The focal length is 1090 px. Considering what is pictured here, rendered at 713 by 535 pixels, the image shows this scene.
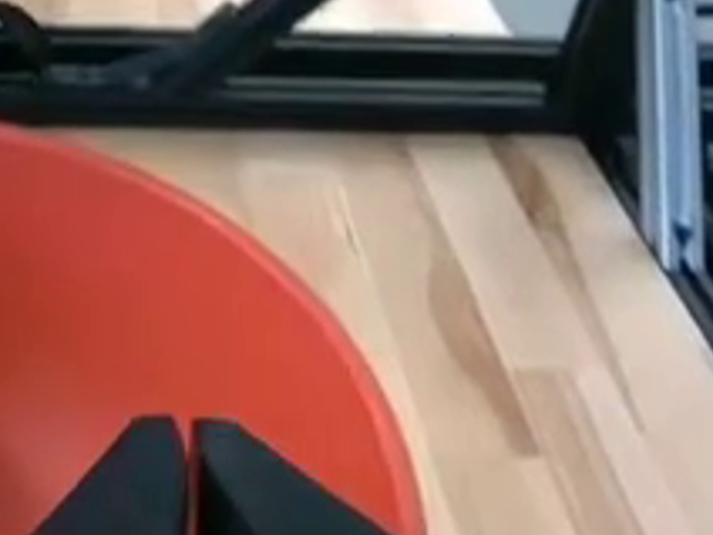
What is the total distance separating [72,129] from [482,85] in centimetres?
22.9

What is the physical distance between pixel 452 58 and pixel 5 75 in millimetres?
251

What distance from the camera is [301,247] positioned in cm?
51.7

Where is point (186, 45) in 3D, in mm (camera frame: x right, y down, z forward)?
(-88, -114, 556)

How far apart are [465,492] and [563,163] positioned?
241 millimetres

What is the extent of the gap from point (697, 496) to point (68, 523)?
408mm

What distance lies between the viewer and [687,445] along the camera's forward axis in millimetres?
473

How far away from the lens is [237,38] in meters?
0.549

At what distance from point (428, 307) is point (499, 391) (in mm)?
53

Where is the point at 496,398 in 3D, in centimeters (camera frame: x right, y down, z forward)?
(5.3, 5.3, 46.9)

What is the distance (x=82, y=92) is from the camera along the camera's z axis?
54.9cm

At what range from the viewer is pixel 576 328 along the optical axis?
515 millimetres

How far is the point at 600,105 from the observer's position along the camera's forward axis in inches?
24.21

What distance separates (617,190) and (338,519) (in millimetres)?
538

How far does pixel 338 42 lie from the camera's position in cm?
63.4

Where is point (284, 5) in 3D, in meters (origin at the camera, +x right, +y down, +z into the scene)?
(-0.037, -0.129, 0.545)

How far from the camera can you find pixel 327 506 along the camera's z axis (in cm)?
8.5

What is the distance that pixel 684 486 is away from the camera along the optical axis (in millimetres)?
456
